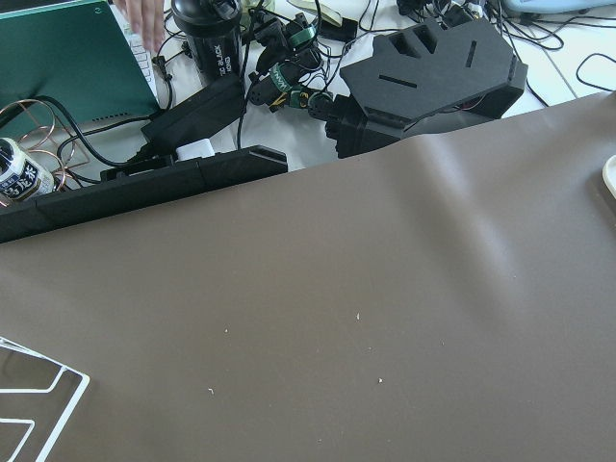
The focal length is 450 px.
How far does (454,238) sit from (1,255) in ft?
1.77

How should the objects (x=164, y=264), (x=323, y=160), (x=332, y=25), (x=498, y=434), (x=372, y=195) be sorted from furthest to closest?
(x=332, y=25) > (x=323, y=160) > (x=372, y=195) > (x=164, y=264) > (x=498, y=434)

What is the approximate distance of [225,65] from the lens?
67.9 cm

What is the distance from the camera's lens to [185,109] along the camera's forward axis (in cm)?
65.4

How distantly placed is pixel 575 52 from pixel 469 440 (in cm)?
71.6

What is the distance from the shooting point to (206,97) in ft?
2.18

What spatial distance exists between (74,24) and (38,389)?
427 mm

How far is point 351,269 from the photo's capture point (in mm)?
523

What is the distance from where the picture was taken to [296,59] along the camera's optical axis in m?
0.67

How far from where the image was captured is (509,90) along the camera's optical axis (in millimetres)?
639

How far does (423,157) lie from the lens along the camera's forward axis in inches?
23.00

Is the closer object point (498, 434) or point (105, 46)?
point (498, 434)

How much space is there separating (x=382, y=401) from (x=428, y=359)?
0.07 meters

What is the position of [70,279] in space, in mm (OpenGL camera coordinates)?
(-273, -53, -514)

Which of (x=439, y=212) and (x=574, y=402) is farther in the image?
(x=439, y=212)

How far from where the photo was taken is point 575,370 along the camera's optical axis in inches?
18.90

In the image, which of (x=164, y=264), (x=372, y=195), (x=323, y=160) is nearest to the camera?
(x=164, y=264)

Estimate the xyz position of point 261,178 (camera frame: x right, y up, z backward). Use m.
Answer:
(-0.060, 0.070, -0.573)

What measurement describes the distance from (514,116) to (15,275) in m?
0.66

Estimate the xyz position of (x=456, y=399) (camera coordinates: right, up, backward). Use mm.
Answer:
(154, -174, -467)

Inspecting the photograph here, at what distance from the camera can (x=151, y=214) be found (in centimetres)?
55.0

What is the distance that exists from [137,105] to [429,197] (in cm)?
47.1

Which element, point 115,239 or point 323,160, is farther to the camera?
point 323,160
